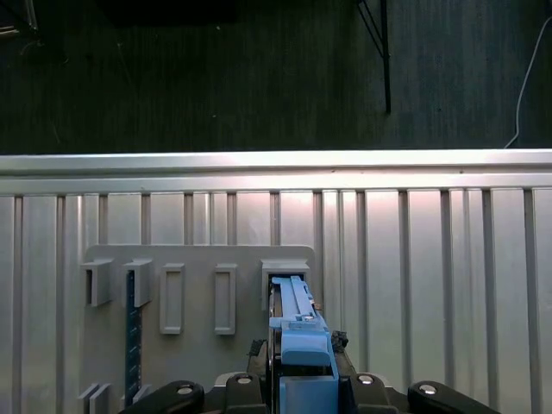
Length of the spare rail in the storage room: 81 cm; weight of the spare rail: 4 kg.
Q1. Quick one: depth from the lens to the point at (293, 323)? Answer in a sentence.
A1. From the lens, the point at (293, 323) is about 14.1 cm away.

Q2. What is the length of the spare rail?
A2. The spare rail is 81 cm long.

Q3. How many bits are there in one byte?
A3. There are eight bits in one byte.

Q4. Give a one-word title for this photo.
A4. Gripper

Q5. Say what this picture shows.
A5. It shows a gripper with light blue fingers over a grey slotted plate on a ribbed metal surface.

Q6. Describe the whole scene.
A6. A gripper with light blue fingers reaches in from the bottom of the view toward a grey plate with raised slots. The plate lies on a ribbed silver metal surface, and a thin dark blue strip stands in one of its slots. Beyond the edge of the metal surface is a dark floor.

